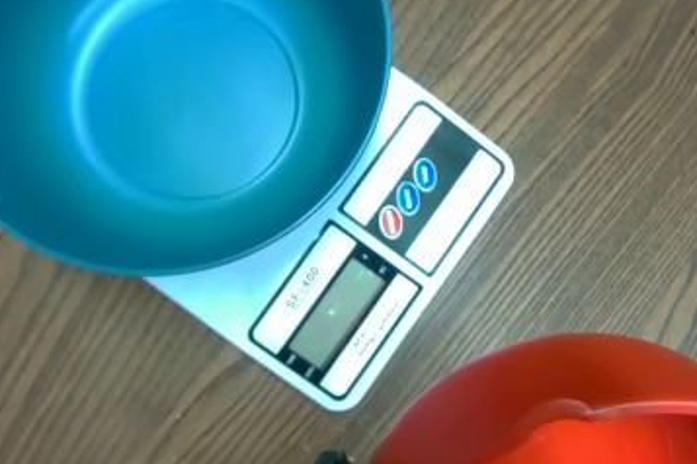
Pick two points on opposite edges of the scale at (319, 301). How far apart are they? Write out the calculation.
Physical span ~ 15.2 cm
Opposite edges: (244, 352), (432, 95)
Span in the image = sqrt((432 - 244)**2 + (352 - 95)**2) = 318 px
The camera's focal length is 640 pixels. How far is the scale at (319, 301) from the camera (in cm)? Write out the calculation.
Distance = focal length * physical span / span in the image = 640 * 15.2 / 318 = 30.6 cm
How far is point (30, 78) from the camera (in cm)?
26.2
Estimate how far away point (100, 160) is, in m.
0.278
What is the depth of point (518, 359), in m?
0.078
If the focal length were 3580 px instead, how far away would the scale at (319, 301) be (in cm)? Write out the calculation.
Distance = focal length * physical span / span in the image = 3580 * 15.2 / 318 = 171.1 cm
